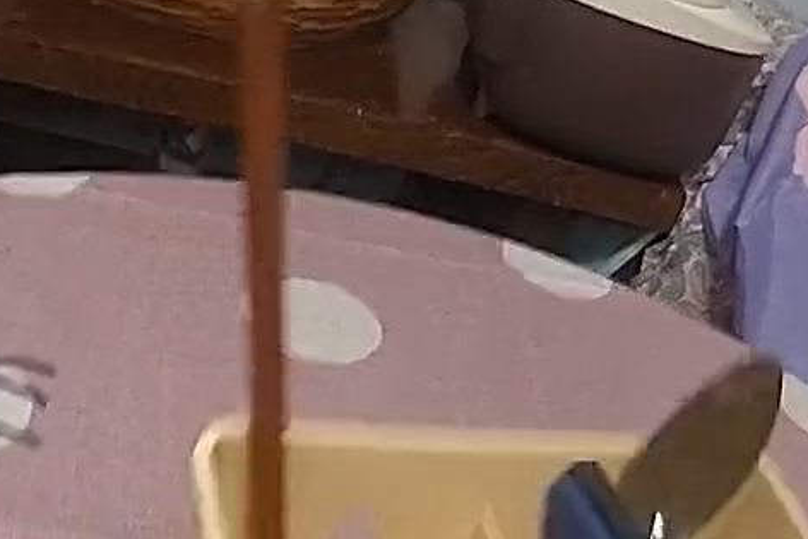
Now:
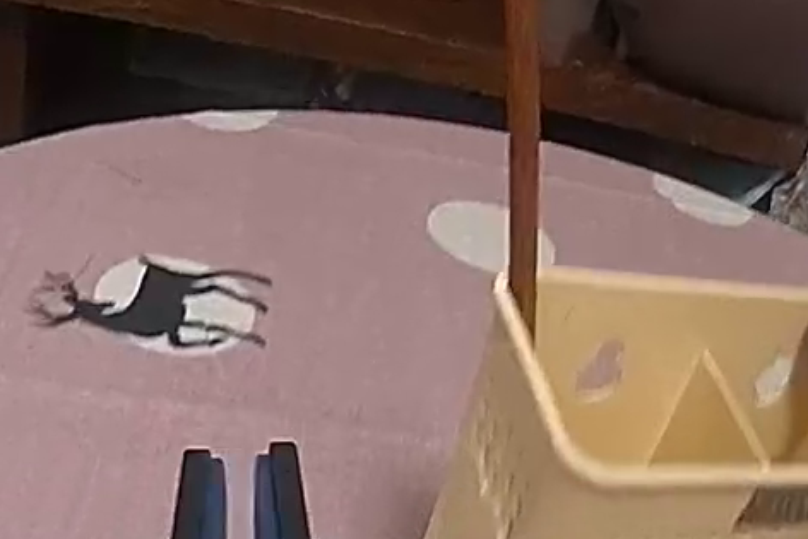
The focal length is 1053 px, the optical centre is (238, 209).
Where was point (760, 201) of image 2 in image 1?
[627, 266]
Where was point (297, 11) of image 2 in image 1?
[131, 61]
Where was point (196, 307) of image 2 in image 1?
out of view
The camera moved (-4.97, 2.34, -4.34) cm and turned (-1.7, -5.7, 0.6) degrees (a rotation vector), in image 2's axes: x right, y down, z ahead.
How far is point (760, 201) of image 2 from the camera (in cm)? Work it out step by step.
Same point in image 1: (627, 266)
Lens distortion: too large to triangulate
Depth by eye ≈ 83.5 cm
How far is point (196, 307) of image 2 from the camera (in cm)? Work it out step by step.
Same point in image 1: out of view, so can't triangulate
Depth by eye ≈ 47.7 cm
